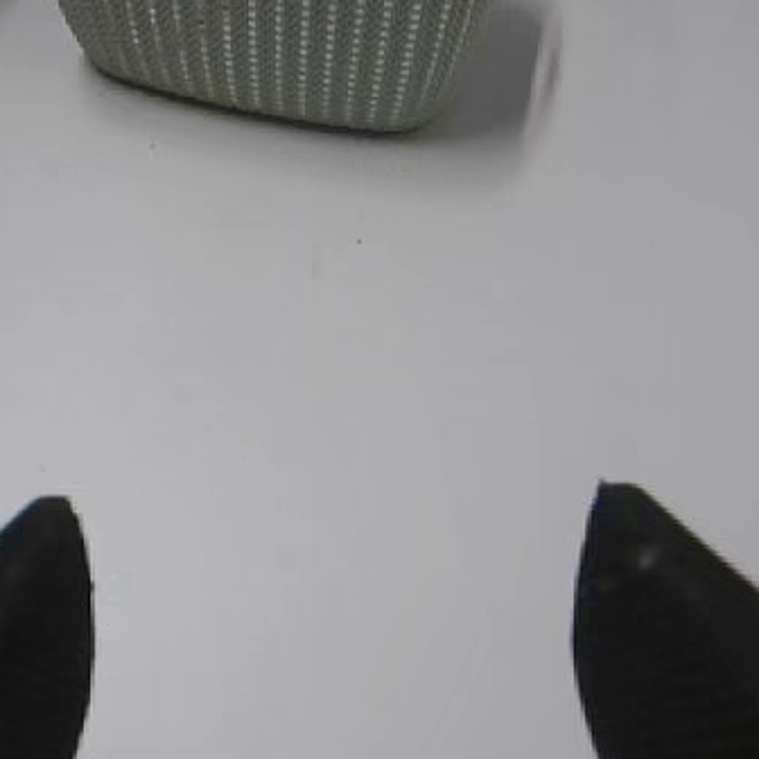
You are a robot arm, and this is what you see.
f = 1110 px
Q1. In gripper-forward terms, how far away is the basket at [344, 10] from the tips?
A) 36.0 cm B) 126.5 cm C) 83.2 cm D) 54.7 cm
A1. A)

